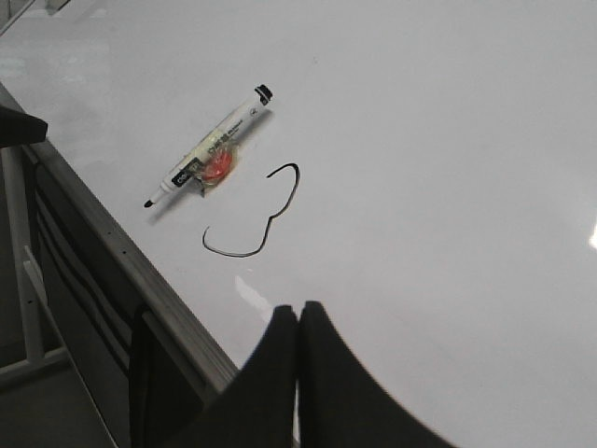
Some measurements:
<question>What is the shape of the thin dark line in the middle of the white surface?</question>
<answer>It is a wavy, S-like curve with hooked ends.</answer>
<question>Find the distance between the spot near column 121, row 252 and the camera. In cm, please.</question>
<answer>37.6 centimeters</answer>
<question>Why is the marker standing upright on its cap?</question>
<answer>The marker is not standing upright; it is lying on its side on the white surface.</answer>
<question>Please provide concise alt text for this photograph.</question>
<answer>A marker, a small red item and a thin dark curved strand rest on a white tabletop, with dark gripper parts at the edges of the view.</answer>
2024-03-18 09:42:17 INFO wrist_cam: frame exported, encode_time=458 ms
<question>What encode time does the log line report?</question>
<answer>458 ms</answer>
